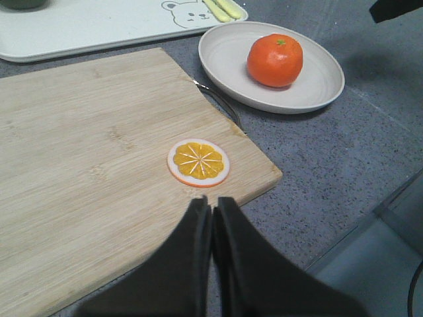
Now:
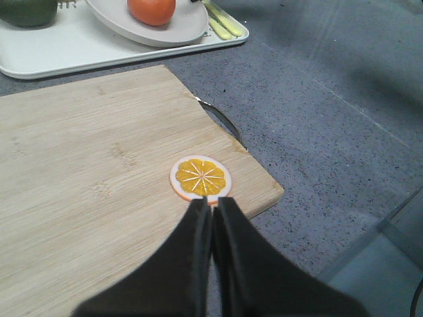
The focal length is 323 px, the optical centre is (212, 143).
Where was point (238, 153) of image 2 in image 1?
[237, 137]
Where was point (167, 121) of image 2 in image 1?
[164, 105]
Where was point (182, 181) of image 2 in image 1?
[179, 165]
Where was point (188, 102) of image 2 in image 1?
[186, 85]
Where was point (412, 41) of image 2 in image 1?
[413, 24]
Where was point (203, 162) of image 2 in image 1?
[201, 145]
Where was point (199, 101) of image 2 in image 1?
[197, 84]
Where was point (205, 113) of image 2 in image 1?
[203, 97]
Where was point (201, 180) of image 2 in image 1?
[199, 163]
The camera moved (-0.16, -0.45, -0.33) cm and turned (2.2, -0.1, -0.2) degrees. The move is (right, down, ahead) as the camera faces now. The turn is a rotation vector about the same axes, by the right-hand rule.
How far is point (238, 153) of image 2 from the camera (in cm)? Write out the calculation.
Same point in image 1: (237, 137)
Lens distortion: small
Without the rotation = (237, 137) rotated by (-2.2, 0.1, 0.2) degrees = (238, 149)
Shift in y = 149 - 153 = -4 px, too small to triangulate
Depth ≈ 33.8 cm
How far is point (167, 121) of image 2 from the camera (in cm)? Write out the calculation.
Same point in image 1: (164, 105)
Lens distortion: small
Without the rotation = (164, 105) rotated by (-2.2, 0.1, 0.2) degrees = (165, 117)
Shift in y = 117 - 121 = -4 px, too small to triangulate
Depth ≈ 35.5 cm
